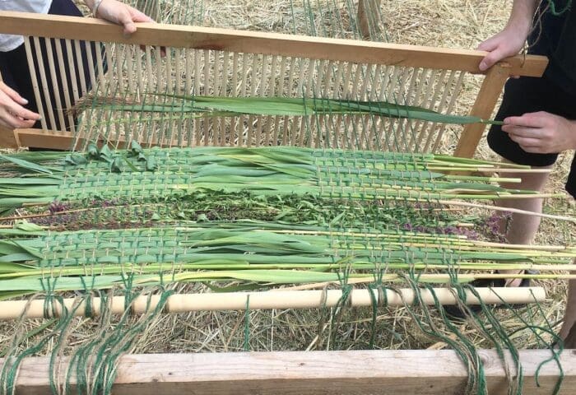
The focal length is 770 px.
Q: what is distance of the thin wooden stick near <507, 210> to the camera
(Unit: meters) Format: JSON
A: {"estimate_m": 1.47}
Q: What depth would a depth sensor at the camera report for the wooden support beam near <482, 109>? (Unit: meters) Format: JSON
A: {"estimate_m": 1.75}
Q: Can you see whether the spot at <285, 300> or the spot at <476, 193> is farther from the camera? Format: JSON
A: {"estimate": "spot at <476, 193>"}
Q: Determine the distance from the thin wooden stick near <507, 210> to the spot at <6, 308>. (Unit: meters) Format: JSON
A: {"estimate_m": 0.91}
Q: Give the depth of the spot at <6, 308> relative to the camera. (Unit: meters) Format: JSON
A: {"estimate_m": 1.24}
Q: Let me know the depth of the spot at <297, 239>. (Unit: meters) Format: JSON
A: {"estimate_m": 1.40}
Q: Determine the distance from the wooden support beam near <482, 109> to the spot at <285, 300>. (Unit: meters) Format: JSON
A: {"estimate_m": 0.75}
